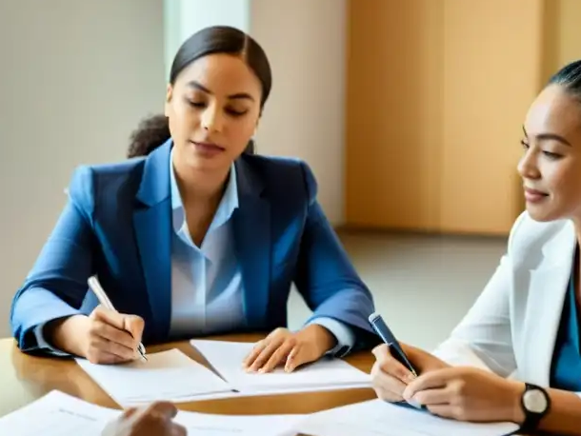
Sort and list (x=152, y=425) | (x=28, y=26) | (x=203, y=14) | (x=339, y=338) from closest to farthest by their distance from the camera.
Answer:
(x=152, y=425)
(x=339, y=338)
(x=28, y=26)
(x=203, y=14)

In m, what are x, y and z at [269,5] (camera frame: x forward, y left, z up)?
(5.92, 0.11, 1.07)

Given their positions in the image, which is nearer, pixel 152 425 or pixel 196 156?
pixel 152 425

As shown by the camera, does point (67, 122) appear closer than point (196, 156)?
No

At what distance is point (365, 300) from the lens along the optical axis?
2.33m

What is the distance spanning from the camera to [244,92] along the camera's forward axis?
8.02 feet

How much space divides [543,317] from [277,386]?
20.6 inches

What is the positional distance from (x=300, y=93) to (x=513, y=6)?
1.22 m

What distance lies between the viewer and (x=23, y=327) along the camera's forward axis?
6.85ft

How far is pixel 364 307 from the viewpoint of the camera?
228cm

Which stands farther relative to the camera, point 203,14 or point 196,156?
point 203,14

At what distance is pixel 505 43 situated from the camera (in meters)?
6.40

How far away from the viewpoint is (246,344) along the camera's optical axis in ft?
7.28

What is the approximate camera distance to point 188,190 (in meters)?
2.43

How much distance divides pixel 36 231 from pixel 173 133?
76.5 inches

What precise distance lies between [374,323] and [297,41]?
4.56m

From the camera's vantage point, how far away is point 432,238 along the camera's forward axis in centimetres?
651

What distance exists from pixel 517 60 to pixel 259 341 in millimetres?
4505

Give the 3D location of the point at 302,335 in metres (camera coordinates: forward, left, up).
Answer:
(2.10, -0.02, -0.21)

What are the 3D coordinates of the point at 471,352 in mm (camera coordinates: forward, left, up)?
(2170, -332, -248)

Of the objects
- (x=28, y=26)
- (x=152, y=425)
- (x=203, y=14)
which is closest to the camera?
(x=152, y=425)

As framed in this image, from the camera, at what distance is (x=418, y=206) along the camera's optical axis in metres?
6.64

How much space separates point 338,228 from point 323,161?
1.45 ft
